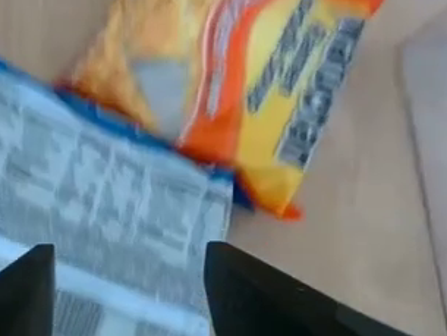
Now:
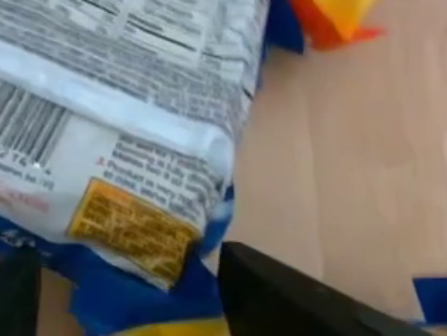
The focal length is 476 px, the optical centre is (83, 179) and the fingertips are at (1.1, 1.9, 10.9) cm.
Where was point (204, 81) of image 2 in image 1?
[191, 274]
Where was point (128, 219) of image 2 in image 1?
out of view
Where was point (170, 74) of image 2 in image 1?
[169, 271]
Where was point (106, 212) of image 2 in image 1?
out of view
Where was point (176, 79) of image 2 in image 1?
[173, 275]
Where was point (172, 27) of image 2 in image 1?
[168, 230]
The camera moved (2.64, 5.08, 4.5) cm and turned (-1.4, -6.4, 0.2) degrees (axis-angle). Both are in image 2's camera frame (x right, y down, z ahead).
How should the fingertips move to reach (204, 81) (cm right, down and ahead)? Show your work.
In image 1: (191, 274)
Lens distortion: small
With the camera's turn undone = (191, 274) rotated by (1.4, 6.4, -0.2) degrees = (248, 264)
Parallax in y = 264 - 81 = 183 px
Pixels from centre = 264 - 179 = 85 px
Depth = (focal length * move down - pixels from centre * move ahead) / parallax = (476 * 5.08 - 85 * 4.5) / 183 = (2418.08 - 382.5) / 183 = 2035.58 / 183 = 11.1 cm
Right of the camera = (x - centre x) * depth / focal length = (204 - 83) * 11.1 / 476 = 2.8 cm
Down from the camera = (y - centre y) * depth / focal length = (81 - 179) * 11.1 / 476 = -2.3 cm
From the fingertips = (right, down, depth) - fingertips = (2.8, -2.3, 11.1) - (1.1, 1.9, 10.9) = (1.7, -4.2, 0.2) cm
Between the fingers? no
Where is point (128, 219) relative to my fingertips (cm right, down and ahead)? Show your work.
In image 1: out of view, so can't triangulate
Estimated depth ~ 9.9 cm
Right of the camera = (x - centre x) * depth / focal length = (128 - 83) * 9.9 / 476 = 0.9 cm
Down from the camera = (y - centre y) * depth / focal length = (219 - 179) * 9.9 / 476 = 0.8 cm
From the fingertips = (right, down, depth) - fingertips = (0.9, 0.8, 9.9) - (1.1, 1.9, 10.9) = (-0.2, -1.1, -1.0) cm
Between the fingers? maybe
